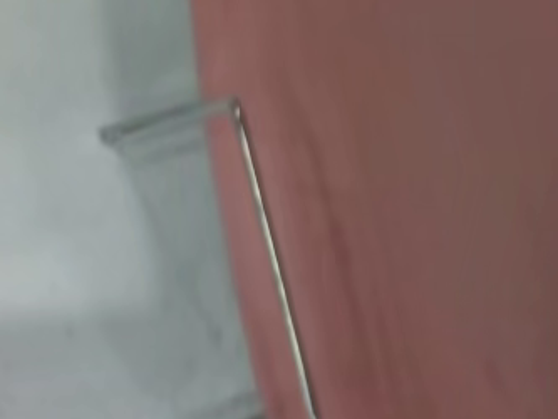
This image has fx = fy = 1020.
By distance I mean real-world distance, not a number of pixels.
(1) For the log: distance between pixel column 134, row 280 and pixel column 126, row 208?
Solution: 0.019 meters
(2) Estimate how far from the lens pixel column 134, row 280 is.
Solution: 0.274 meters
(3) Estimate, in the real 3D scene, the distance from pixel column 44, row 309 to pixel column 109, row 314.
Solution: 0.017 meters
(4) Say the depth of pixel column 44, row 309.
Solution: 0.267 meters
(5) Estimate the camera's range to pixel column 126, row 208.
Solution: 0.276 meters
